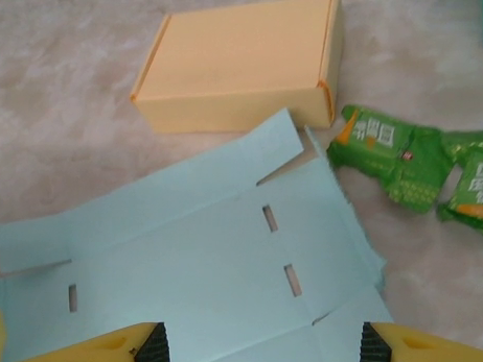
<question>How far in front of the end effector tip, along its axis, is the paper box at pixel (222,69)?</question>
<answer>24.3 cm</answer>
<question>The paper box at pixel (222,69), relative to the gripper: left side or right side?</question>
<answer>Left</answer>
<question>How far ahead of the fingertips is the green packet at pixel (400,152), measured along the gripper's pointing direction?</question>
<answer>17.1 cm</answer>
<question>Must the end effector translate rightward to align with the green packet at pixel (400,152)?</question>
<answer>Yes</answer>
